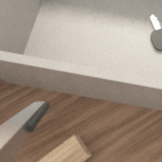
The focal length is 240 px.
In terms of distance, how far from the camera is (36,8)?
1.027ft

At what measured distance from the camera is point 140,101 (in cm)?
24.1

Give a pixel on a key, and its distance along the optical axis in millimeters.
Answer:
(161, 36), 279 millimeters

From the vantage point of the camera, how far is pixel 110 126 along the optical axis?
26.5cm

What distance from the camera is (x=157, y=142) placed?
0.250 meters

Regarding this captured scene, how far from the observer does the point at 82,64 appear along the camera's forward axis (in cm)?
28.8

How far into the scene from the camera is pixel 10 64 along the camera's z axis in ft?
0.730

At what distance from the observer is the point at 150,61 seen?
10.85 inches
